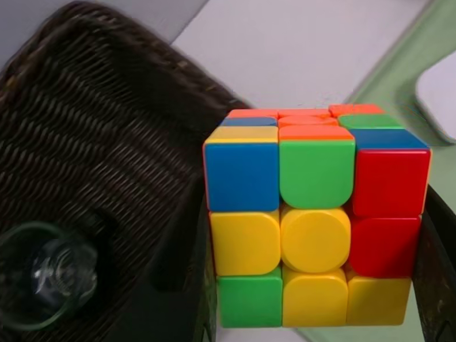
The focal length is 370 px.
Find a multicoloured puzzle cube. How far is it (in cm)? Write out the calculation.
Position in the image: (316, 171)
Edges: (209, 218), (421, 213)
Span in the image = √((421 - 209)² + (218 - 213)²) = 212 px
Physical span ≈ 5.9 cm
Depth = focal length × physical span / span in the image = 370 × 5.9 / 212 = 10.3 cm
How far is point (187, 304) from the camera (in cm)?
7.8
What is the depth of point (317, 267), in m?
0.11
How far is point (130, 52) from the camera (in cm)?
23.4
